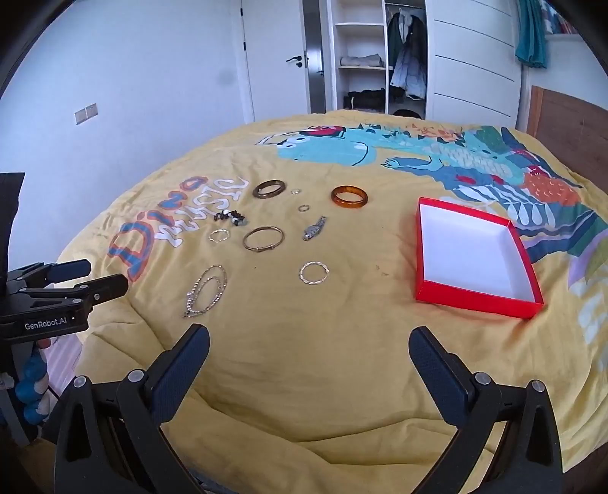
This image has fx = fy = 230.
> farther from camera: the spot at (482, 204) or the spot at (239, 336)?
spot at (482, 204)
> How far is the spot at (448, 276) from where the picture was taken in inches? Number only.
11.9
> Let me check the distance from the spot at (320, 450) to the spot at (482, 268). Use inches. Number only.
13.5
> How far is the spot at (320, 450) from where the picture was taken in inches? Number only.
6.6
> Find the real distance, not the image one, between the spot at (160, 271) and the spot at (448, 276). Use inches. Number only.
17.8
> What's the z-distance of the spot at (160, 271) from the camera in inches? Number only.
13.2
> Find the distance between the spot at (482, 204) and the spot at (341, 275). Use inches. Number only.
15.4
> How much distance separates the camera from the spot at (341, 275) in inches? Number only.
12.5
